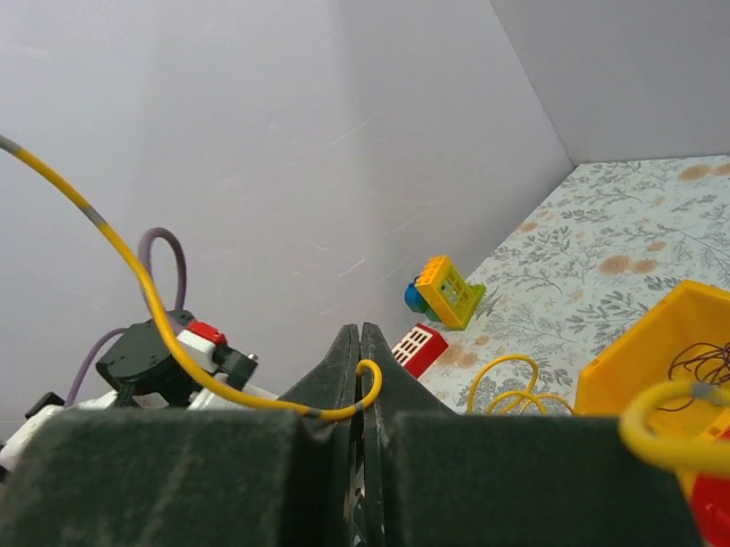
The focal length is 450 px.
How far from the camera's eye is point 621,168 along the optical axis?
78.0cm

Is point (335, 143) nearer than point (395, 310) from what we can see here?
Yes

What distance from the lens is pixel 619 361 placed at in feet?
1.39

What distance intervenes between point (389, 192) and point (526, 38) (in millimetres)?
350

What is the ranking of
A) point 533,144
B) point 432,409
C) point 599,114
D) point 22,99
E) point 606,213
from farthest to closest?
point 533,144 → point 599,114 → point 606,213 → point 22,99 → point 432,409

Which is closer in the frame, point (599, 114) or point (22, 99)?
point (22, 99)

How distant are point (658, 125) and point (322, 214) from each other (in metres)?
0.55

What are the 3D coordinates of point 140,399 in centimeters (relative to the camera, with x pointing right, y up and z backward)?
(-12.8, -6.9, -25.4)

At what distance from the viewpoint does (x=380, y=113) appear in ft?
2.46

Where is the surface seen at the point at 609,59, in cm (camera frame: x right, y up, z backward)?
(37.1, 33.3, -67.4)

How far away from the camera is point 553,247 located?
28.66 inches

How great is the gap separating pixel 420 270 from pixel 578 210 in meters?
0.29

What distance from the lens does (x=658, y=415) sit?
425mm

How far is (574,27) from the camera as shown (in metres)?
0.68

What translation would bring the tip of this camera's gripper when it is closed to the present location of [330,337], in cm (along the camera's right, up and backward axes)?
(-6.2, -8.7, -65.6)

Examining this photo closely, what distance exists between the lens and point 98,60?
1.969ft

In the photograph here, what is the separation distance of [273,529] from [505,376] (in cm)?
59.6

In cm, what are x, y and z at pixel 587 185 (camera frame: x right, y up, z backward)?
(40.3, 16.9, -80.6)

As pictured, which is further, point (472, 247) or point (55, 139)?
point (472, 247)

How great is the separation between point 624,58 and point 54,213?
84.9cm

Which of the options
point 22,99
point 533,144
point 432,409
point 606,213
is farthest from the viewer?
point 533,144

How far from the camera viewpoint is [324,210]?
0.76 m

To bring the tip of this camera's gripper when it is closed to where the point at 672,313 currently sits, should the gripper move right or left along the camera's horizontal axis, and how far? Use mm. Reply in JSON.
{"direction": "right", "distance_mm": 295}

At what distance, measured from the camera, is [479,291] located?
74.8 cm

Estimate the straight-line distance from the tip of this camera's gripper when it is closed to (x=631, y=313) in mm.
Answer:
503

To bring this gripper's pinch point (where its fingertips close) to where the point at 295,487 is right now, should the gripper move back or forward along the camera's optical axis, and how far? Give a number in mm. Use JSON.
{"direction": "back", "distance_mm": 110}

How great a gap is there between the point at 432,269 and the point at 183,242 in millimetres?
385
